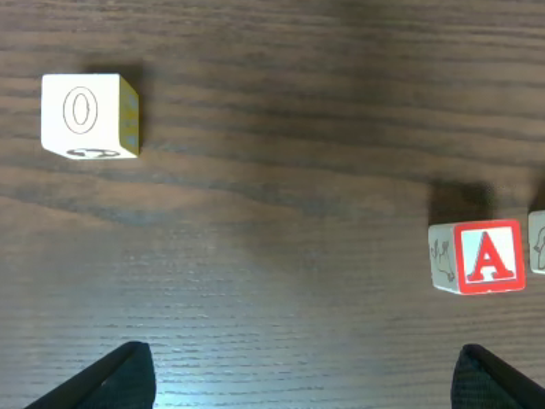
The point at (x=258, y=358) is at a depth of 8 inches.
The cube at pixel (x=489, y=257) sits 7 inches from the camera.
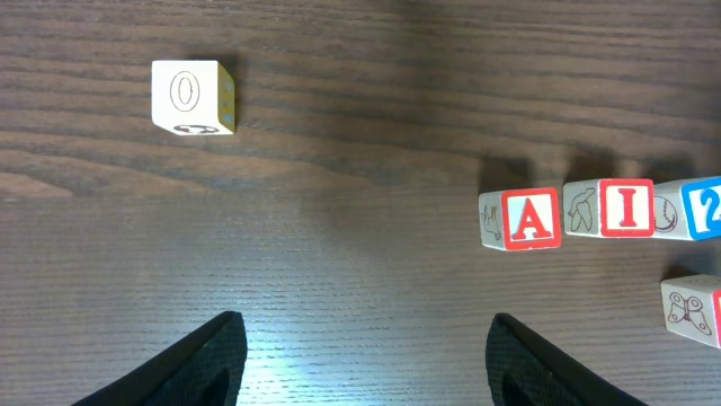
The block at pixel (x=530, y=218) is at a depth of 7 inches.
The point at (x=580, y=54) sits 9 inches from the camera.
